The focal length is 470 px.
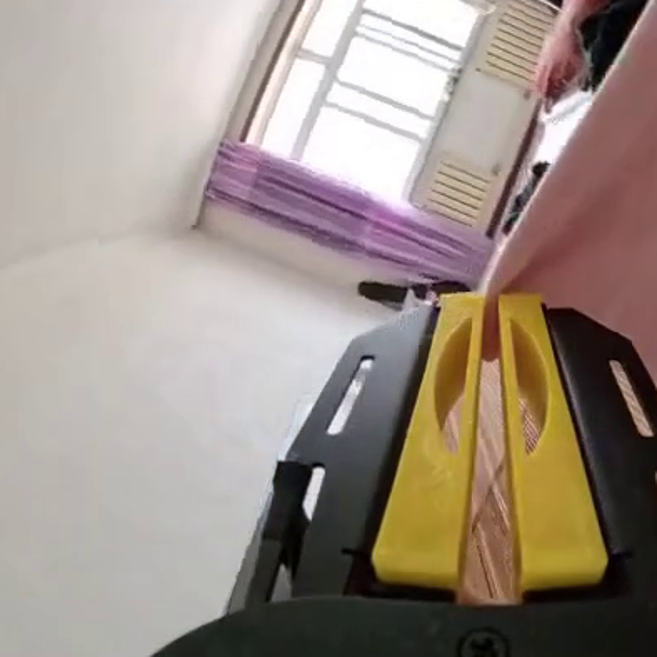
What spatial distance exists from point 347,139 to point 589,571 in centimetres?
526.8

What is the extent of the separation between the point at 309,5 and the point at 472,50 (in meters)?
1.861

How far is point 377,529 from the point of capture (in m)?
0.073

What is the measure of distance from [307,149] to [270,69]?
3.152ft

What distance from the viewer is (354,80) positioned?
15.489 feet

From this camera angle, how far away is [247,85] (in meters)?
4.744

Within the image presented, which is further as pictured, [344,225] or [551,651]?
[344,225]

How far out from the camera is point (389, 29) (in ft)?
14.670

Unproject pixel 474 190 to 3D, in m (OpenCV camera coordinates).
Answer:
(1.492, -1.465, 4.669)

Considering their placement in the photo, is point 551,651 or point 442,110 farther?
point 442,110

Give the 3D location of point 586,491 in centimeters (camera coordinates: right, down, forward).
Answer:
(4.1, 2.8, 6.7)

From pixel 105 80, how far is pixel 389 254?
3.109 meters

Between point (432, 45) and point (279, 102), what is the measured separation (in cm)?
177.7

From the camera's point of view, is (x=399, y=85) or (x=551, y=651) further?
(x=399, y=85)

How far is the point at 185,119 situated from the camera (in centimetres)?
416.0

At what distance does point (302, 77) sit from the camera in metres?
4.788

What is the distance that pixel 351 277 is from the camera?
5083 mm

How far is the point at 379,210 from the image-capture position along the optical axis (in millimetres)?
4797

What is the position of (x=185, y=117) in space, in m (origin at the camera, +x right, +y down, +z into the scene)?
(-1.419, -1.880, 4.151)

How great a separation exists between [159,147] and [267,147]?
1.386m

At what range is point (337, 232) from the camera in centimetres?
493.4
